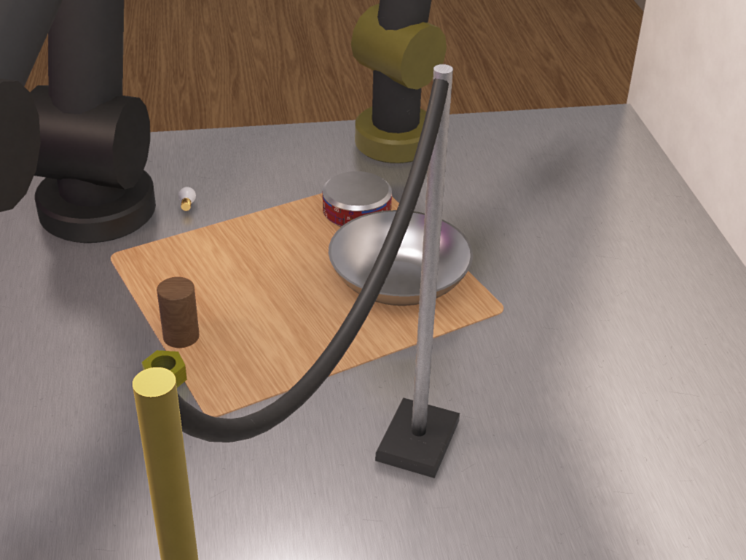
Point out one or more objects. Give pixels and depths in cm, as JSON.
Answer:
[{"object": "cylinder", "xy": [178, 312], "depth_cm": 108.6}, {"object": "bowl", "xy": [405, 273], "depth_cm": 122.0}]

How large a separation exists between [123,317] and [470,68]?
267.7cm

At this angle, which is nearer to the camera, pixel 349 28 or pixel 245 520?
pixel 245 520

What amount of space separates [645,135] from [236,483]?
2.687 feet

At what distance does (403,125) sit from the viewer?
140.5cm

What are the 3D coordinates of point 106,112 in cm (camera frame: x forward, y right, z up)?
(119.8, -29.9, 18.8)

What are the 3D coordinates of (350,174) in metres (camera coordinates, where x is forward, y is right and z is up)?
(1.324, -0.029, 0.131)

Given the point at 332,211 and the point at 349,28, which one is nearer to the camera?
the point at 332,211

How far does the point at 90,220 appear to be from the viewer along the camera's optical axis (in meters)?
1.24

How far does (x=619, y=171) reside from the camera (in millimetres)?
1413

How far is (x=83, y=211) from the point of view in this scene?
1.25 metres

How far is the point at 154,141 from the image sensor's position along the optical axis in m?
1.45

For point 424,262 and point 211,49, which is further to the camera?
point 211,49

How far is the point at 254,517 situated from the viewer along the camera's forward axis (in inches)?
37.23

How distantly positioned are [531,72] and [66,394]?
111.39 inches

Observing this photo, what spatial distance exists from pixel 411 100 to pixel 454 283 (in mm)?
342

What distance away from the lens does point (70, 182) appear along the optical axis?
1.25 meters

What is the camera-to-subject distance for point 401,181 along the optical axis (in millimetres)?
1383
